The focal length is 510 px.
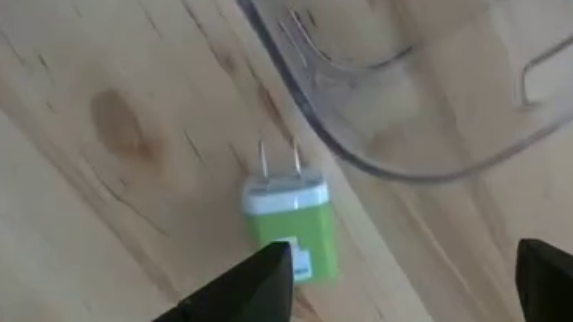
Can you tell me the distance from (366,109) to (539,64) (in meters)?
0.08

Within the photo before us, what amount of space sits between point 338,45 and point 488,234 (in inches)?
4.44

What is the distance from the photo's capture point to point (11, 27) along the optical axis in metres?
0.20

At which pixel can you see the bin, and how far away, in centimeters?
(513,78), 21.0 centimeters

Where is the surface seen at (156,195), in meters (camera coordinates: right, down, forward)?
(-0.052, 0.014, 0.217)

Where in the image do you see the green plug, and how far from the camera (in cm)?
(285, 223), 18.6 cm

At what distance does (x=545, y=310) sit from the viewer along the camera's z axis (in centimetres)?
8.6

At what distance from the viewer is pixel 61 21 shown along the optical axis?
20.0 cm

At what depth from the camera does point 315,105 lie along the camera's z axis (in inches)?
8.28

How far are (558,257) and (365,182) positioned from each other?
13.3 cm

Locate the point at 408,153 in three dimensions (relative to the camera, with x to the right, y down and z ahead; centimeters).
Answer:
(5.4, -0.3, 21.7)

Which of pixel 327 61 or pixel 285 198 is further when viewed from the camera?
pixel 327 61

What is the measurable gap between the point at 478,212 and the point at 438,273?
3.5 cm

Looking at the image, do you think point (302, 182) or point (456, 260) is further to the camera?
point (456, 260)

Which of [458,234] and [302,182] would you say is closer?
[302,182]

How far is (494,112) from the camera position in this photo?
214 mm

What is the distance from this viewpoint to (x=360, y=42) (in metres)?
0.20

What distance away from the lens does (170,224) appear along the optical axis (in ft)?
0.72

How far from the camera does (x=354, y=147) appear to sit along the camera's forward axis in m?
0.21
